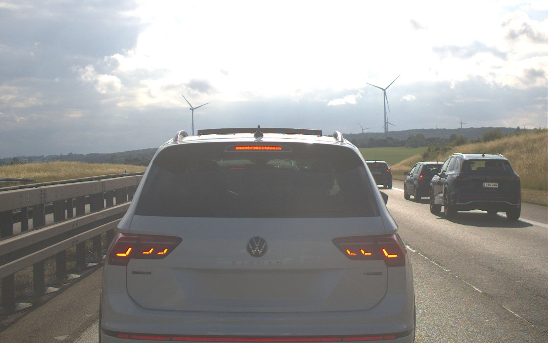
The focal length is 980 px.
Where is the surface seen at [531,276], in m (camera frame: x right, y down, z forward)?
(3.35, 1.39, 12.60)

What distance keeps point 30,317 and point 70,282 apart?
107 inches

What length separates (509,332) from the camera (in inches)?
328

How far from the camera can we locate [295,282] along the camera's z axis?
202 inches

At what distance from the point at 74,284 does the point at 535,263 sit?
653cm

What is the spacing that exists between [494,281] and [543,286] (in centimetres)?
58

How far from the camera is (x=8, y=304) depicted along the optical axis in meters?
11.0

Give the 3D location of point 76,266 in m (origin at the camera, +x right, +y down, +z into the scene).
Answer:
(-3.03, 1.52, 15.17)

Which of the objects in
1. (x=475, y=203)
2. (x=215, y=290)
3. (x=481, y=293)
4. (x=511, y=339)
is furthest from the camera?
(x=475, y=203)

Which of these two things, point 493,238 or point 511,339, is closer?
point 511,339

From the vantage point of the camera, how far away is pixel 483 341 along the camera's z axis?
318 inches

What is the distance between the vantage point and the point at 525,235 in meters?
19.5

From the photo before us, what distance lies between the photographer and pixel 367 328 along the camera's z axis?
5.01 meters

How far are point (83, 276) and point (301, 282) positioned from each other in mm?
8701

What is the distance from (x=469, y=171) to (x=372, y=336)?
18841 millimetres

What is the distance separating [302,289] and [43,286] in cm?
717

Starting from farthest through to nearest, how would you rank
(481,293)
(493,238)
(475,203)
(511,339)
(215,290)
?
(475,203), (493,238), (481,293), (511,339), (215,290)

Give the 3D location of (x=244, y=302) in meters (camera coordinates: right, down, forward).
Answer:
(-0.15, 0.71, 5.19)

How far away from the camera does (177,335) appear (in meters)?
5.27

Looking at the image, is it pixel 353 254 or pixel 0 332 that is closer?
pixel 353 254

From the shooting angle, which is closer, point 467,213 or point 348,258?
point 348,258

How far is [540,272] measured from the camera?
13.0 metres

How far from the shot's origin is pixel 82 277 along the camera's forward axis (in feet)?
41.8
